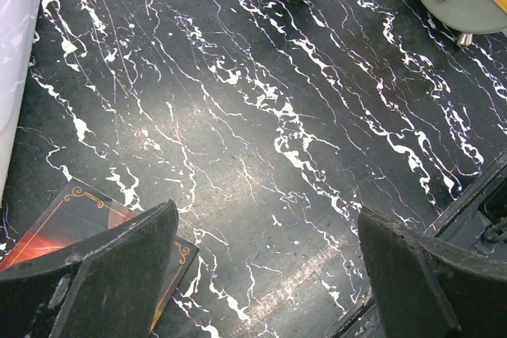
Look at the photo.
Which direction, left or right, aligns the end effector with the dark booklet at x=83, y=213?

Left, that's it.

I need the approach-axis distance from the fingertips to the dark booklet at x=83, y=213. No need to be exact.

Approximately 8 centimetres.

